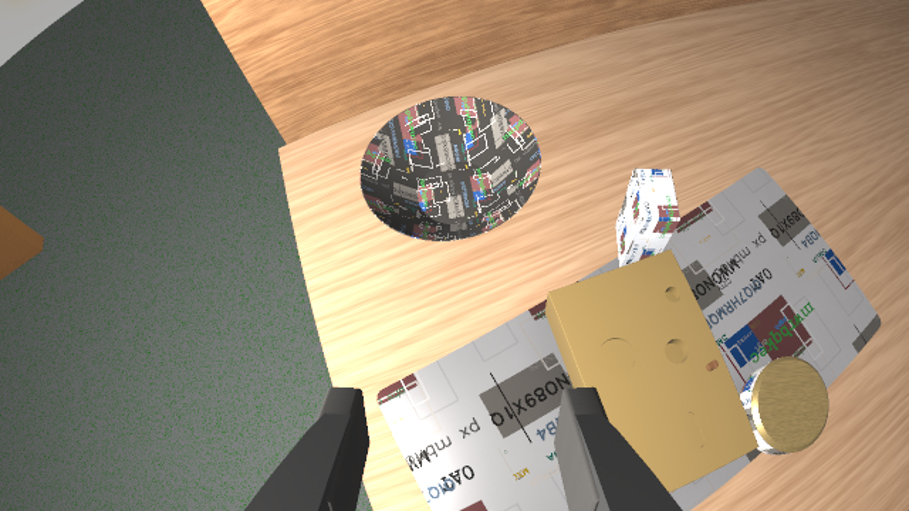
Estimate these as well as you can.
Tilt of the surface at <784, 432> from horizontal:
0 degrees
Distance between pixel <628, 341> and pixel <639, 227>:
9.0 centimetres
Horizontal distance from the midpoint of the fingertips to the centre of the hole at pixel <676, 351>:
16.0 centimetres
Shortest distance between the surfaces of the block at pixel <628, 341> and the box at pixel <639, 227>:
0.5 centimetres
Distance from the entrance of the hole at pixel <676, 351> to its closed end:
1.3 centimetres
